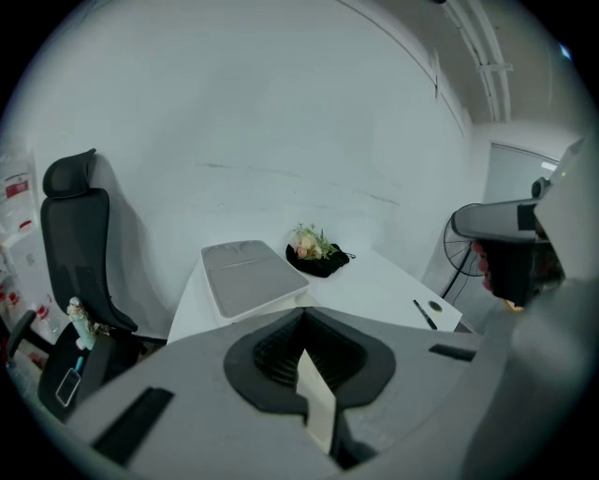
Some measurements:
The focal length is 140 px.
distance camera the spot at pixel [371, 206]
Answer: 727 mm
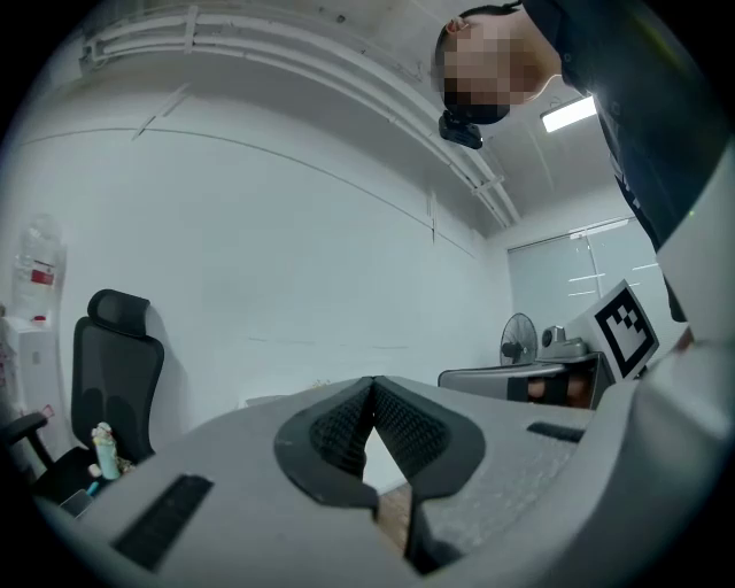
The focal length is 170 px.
distance camera the spot at pixel [360, 279]
Answer: 1120 mm
